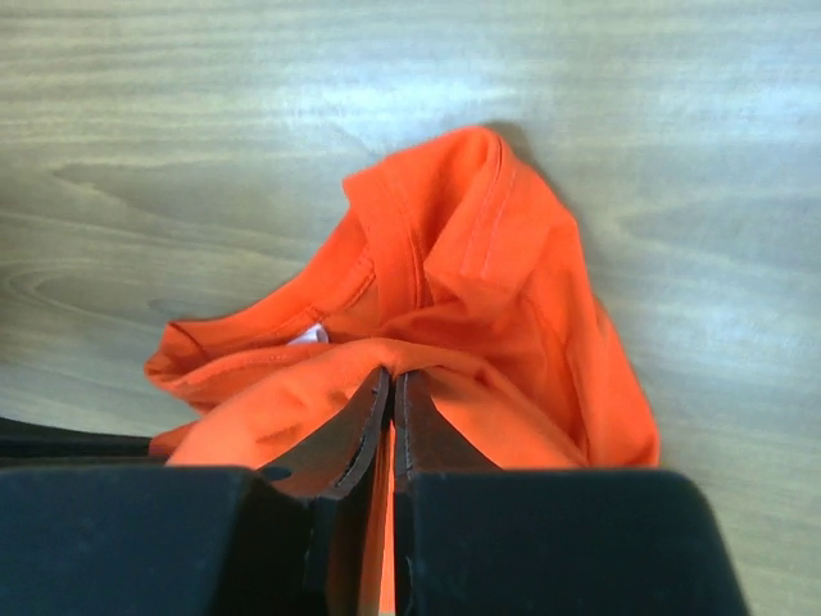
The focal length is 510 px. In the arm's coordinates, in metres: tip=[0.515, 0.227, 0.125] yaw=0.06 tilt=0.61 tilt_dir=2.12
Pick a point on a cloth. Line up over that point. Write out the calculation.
Cloth: at (488, 257)
Going straight down, the gripper lands at: (453, 303)
Gap right in the picture ~ 0.014 m
Gap up in the picture ~ 0.021 m
Picture right, in the arm's axes = (cos(yaw), sin(yaw)) = (cos(0.06), sin(0.06)) = (0.998, 0.060)
Picture up, in the arm's axes = (-sin(yaw), cos(yaw)) = (-0.060, 0.998)
Move = gap right * picture right + gap up * picture up = 0.014 * (0.998, 0.060) + 0.021 * (-0.060, 0.998) = (0.013, 0.022) m
Goal = tip + move = (0.515, 0.227) + (0.013, 0.022) = (0.528, 0.249) m
Distance to move = sqrt(0.013**2 + 0.022**2) = 0.026 m
Lined up already (within 0.02 m)? 0.026 >= 0.02, so no
